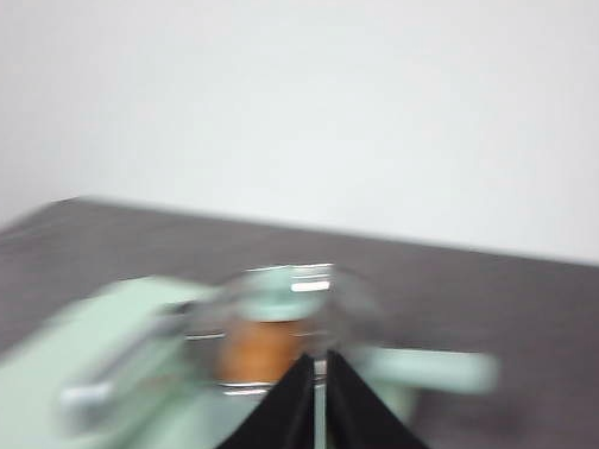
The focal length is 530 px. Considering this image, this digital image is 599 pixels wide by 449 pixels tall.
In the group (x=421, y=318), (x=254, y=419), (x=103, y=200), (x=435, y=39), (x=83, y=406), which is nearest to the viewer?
(x=254, y=419)

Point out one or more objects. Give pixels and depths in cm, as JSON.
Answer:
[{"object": "lid", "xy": [290, 288], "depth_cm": 40.5}, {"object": "orange-brown potato", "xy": [259, 348], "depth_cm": 40.7}]

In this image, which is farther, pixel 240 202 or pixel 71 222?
pixel 71 222

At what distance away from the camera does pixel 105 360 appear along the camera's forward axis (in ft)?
1.42

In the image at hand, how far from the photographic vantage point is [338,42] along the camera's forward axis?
0.74 m

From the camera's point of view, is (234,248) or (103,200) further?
(103,200)

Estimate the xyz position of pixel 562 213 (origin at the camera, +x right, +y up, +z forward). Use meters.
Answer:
(0.351, 0.015, 0.706)

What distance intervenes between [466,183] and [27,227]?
0.76 m

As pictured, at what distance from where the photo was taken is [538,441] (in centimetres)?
46.7

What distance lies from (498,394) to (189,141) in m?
0.62

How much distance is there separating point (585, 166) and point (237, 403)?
0.54 meters

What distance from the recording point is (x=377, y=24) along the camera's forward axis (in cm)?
70.5

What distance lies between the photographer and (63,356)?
19.67 inches

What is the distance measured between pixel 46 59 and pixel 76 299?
1.505 feet

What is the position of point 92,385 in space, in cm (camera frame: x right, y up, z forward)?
(-15.8, -12.3, 41.1)

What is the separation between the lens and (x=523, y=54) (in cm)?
64.8

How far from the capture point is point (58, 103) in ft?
3.26

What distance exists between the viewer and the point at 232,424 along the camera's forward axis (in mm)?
376
